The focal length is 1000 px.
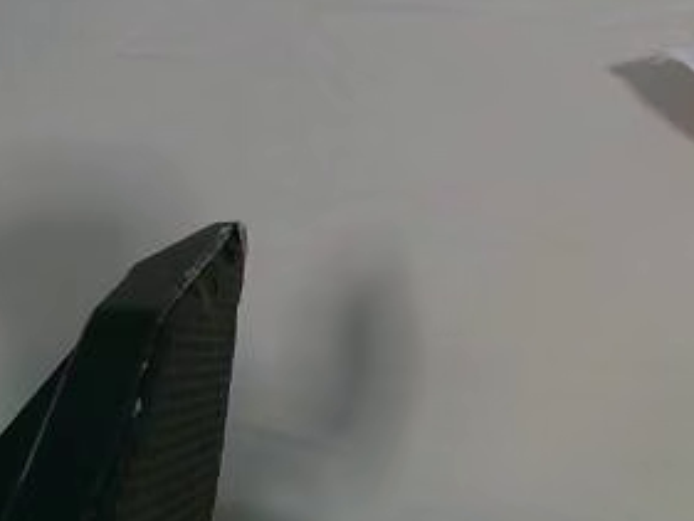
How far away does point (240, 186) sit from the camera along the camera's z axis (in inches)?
12.35

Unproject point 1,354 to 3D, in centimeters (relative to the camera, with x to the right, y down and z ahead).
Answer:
(-9.9, 2.6, 30.9)

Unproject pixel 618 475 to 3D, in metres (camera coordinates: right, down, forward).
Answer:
(0.073, 0.057, 0.271)

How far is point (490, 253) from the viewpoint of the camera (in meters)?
0.29

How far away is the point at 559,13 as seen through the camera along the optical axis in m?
0.32

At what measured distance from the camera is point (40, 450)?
7.8 cm

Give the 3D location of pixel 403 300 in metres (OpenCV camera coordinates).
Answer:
(0.017, 0.011, 0.294)

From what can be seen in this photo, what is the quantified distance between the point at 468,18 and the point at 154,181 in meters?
0.11

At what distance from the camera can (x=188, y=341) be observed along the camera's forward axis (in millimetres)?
95

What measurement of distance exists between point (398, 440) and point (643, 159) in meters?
0.11

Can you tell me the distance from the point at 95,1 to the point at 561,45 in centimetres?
15.9

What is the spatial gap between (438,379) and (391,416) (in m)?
0.02

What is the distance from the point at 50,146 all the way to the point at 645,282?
189 mm

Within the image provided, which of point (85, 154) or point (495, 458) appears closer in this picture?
point (495, 458)

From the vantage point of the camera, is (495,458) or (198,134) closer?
(495,458)

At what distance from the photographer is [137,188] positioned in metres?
0.32

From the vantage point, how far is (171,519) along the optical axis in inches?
3.45

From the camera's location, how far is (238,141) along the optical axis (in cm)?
31.9

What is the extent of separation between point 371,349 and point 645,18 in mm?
136

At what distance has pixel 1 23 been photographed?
348 millimetres
